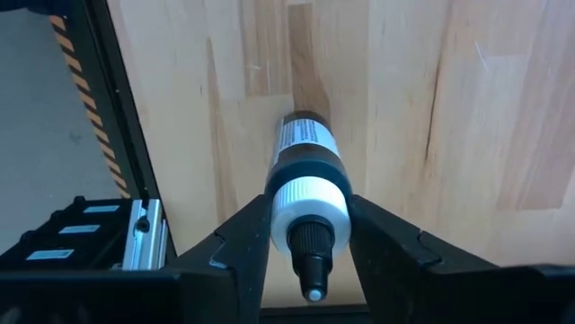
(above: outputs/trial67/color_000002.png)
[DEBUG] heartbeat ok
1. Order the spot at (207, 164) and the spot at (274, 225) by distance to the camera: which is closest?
The spot at (274, 225)
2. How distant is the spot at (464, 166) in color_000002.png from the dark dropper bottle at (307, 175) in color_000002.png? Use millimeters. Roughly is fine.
About 138 millimetres
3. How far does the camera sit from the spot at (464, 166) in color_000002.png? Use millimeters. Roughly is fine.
About 189 millimetres
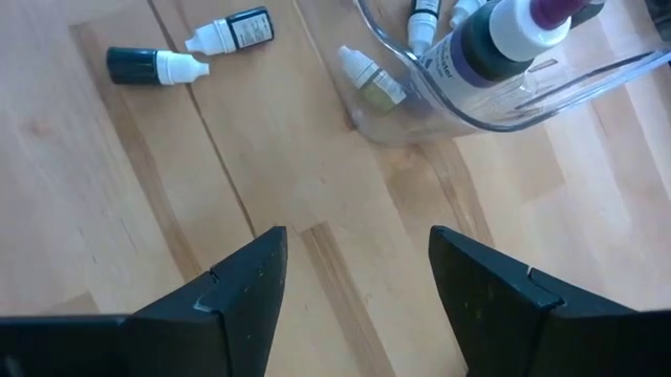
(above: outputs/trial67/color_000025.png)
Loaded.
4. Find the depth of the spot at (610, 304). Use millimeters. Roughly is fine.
About 60 millimetres
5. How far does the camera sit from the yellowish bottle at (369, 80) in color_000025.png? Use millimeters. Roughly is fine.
About 200 millimetres
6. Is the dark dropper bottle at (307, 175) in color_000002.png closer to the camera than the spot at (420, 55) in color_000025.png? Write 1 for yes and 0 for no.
1
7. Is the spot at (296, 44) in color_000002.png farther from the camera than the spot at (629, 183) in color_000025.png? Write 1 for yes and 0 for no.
0
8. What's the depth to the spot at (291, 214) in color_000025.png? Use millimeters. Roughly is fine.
About 205 millimetres
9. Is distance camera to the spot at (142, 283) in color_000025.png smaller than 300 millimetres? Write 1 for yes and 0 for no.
1
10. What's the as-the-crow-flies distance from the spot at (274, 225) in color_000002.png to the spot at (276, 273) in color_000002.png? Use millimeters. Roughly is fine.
About 150 millimetres
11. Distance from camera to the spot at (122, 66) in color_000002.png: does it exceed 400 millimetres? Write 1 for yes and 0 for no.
0
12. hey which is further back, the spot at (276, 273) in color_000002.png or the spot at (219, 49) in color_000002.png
The spot at (276, 273) in color_000002.png
